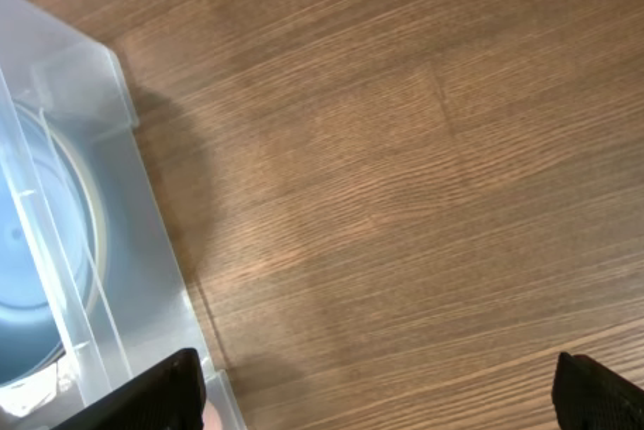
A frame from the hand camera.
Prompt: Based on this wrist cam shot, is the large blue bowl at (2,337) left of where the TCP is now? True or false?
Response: true

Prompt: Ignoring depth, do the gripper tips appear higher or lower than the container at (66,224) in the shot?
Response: lower

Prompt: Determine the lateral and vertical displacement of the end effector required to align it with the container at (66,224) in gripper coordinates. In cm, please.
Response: left: 17.6, down: 4.1

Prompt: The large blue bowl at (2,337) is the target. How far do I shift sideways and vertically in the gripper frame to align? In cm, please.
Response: left: 29.1, down: 15.9

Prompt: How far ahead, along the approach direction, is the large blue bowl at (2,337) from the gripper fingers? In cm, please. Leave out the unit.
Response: 19.2

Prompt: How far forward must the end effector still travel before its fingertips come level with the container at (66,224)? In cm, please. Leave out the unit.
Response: 14.5

